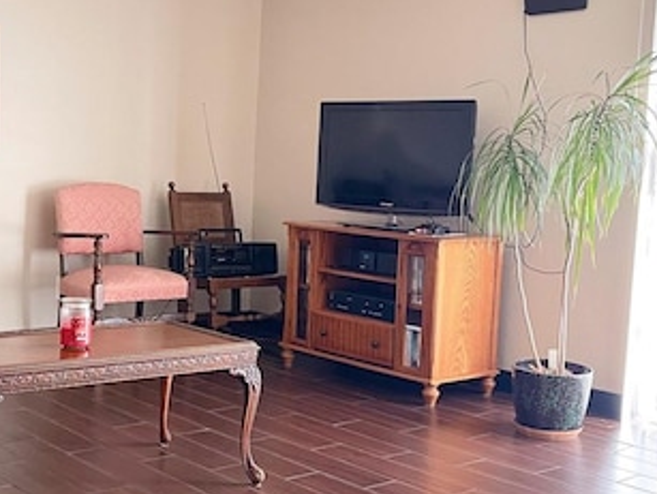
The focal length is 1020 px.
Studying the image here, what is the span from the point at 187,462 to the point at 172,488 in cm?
29

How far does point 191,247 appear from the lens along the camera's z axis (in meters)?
5.51

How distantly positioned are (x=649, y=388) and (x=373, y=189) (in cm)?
166

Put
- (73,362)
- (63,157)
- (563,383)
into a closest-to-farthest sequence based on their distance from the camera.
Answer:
(73,362) → (563,383) → (63,157)

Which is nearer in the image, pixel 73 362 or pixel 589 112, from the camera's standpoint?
pixel 73 362

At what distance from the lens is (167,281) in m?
5.10

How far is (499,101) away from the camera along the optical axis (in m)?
5.04

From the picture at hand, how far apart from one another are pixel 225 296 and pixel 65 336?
3157 mm

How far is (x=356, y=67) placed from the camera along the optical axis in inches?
226

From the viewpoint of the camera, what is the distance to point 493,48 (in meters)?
5.07

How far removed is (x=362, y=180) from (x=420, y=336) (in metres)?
1.00

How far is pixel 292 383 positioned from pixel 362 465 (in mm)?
1313

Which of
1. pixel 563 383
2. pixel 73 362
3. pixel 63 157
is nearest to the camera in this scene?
pixel 73 362

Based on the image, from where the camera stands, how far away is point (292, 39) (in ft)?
20.1

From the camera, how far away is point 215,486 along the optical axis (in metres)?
3.31

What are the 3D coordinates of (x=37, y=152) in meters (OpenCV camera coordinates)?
(-1.56, -0.51, 5.37)

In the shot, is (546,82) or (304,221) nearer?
(546,82)

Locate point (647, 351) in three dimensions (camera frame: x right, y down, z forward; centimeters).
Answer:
(132, 44, 441)

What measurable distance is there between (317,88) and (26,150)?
5.64ft

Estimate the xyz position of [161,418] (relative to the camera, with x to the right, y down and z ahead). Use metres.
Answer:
(-0.63, 0.65, 3.81)

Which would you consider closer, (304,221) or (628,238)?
(628,238)

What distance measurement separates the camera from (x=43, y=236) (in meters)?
5.42

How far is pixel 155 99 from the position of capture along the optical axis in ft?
19.2
